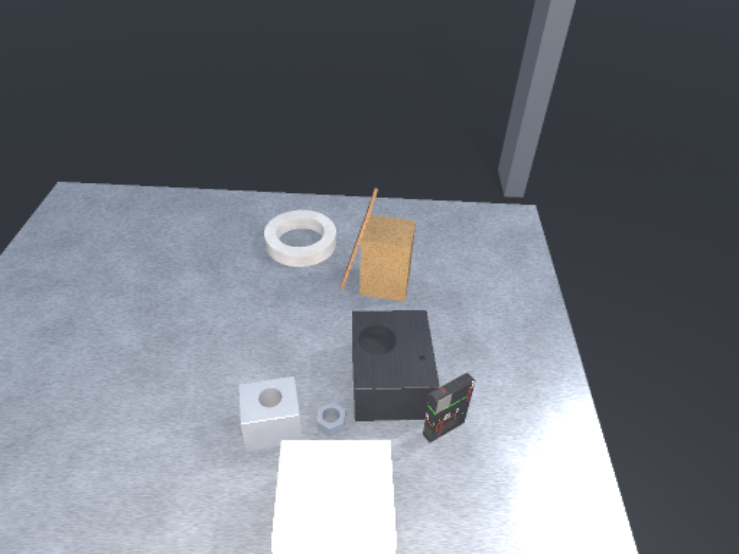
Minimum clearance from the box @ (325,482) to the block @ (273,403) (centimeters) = 4 cm
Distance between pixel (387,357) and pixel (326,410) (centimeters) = 10 cm
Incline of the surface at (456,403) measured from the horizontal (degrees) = 90°
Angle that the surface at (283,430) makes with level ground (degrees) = 90°
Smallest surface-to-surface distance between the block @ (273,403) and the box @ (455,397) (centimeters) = 14 cm
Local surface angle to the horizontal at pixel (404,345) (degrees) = 1°
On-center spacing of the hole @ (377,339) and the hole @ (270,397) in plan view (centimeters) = 14 cm
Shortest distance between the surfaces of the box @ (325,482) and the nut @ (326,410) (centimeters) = 5 cm
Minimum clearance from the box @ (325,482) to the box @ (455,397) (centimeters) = 6 cm
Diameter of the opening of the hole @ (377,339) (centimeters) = 5 cm
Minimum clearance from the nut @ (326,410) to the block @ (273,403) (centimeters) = 2 cm
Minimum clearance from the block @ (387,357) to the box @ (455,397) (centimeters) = 1 cm
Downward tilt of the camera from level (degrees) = 43°
